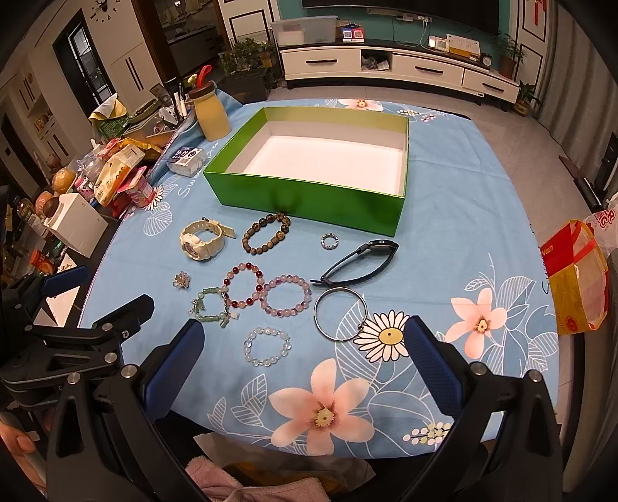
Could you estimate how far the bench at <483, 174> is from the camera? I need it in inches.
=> 13.4 in
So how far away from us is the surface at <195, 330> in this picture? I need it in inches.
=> 3.9 in
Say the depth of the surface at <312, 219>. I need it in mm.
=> 327 mm
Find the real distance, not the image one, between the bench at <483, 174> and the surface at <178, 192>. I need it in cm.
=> 59.8 cm
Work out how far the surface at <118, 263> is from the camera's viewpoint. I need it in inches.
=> 13.6 in
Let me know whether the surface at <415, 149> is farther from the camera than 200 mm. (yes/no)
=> yes
